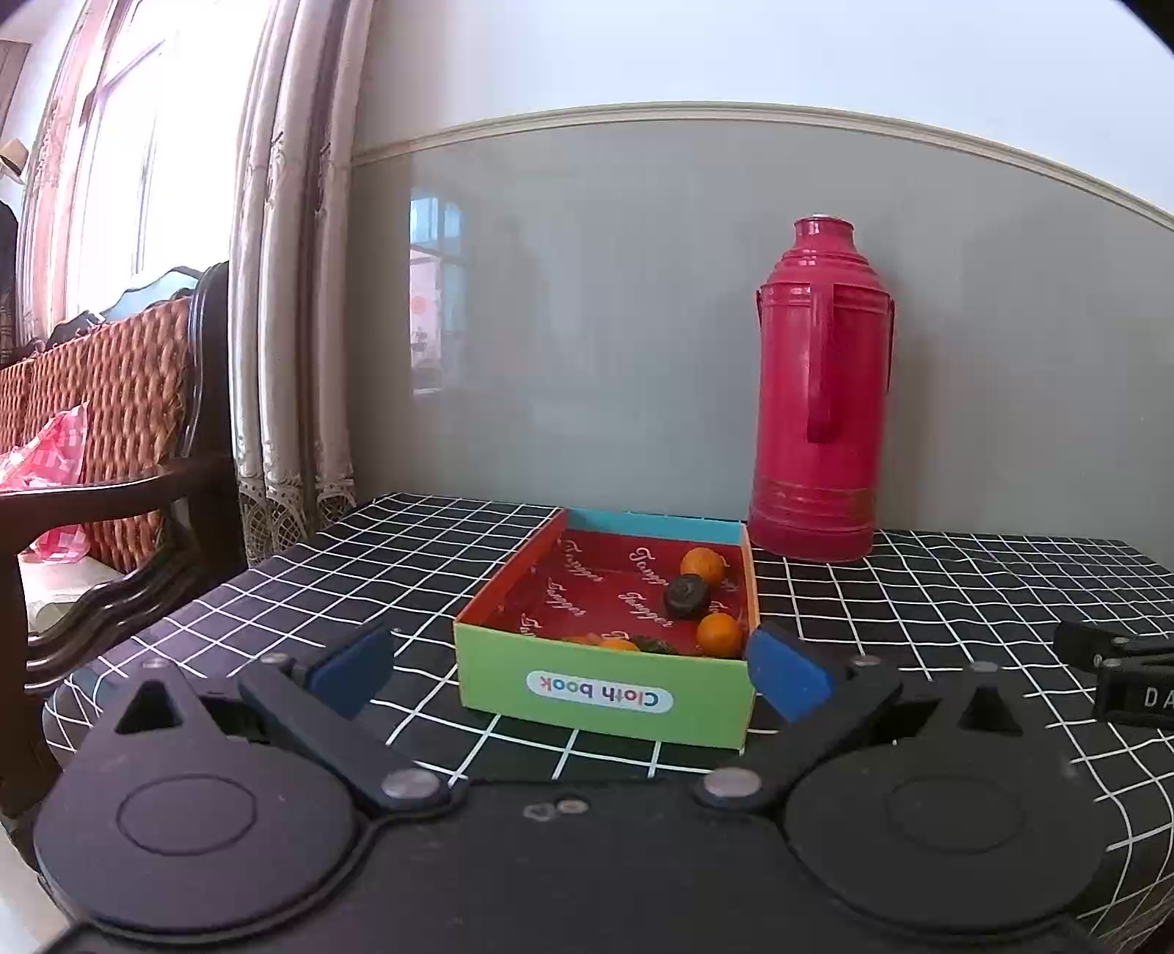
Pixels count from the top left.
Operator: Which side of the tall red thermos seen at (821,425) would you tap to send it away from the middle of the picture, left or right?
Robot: left
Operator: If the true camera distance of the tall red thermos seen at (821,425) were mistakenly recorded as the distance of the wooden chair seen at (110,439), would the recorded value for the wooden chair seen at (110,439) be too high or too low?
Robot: too low
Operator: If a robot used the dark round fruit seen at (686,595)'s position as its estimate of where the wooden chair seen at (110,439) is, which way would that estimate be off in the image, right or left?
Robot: right
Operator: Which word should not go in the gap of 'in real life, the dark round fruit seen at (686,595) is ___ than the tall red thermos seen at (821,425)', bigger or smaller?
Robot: bigger
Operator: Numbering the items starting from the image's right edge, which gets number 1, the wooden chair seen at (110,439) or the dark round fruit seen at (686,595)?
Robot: the dark round fruit
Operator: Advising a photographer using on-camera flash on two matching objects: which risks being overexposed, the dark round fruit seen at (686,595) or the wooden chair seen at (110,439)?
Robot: the dark round fruit
